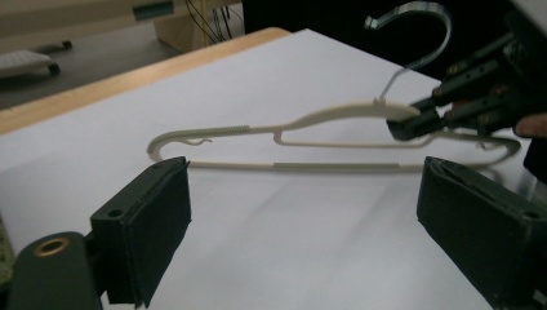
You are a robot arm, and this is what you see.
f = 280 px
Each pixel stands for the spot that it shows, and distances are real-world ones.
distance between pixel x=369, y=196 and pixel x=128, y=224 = 28.0 cm.
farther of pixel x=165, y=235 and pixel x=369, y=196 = Pixel x=369, y=196.
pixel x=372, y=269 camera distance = 24.5 cm.
